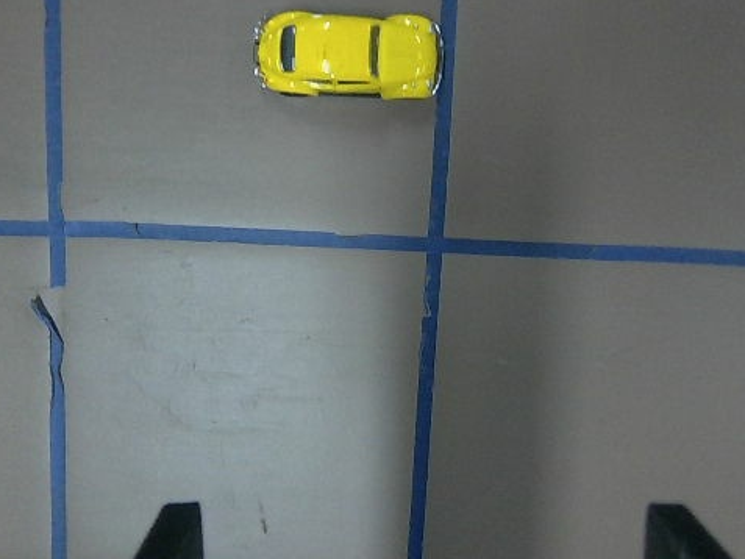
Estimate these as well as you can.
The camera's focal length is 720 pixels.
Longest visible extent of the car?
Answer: About 111 millimeters
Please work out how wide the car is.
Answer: About 45 millimeters
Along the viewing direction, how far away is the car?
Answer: About 427 millimeters
